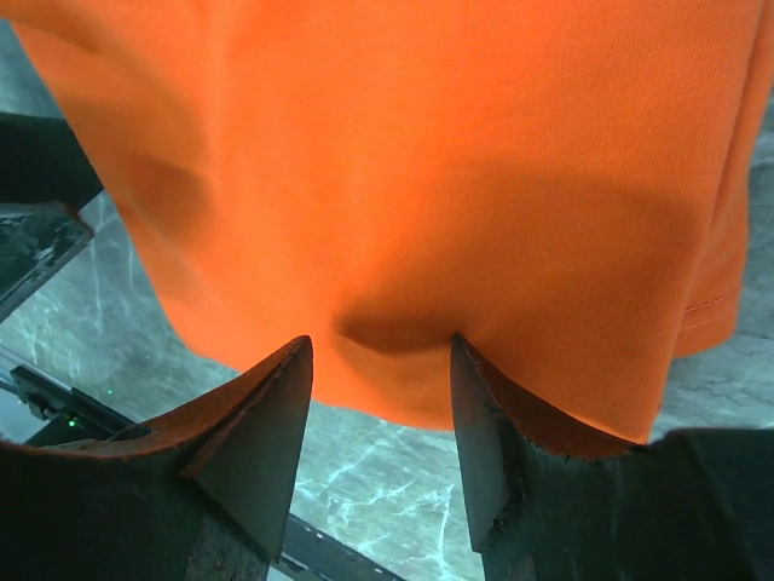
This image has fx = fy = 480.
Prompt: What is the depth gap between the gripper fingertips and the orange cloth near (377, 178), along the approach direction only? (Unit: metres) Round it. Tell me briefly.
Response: Roughly 0.03 meters ahead of the tips.

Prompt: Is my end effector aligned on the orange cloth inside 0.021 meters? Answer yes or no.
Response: no

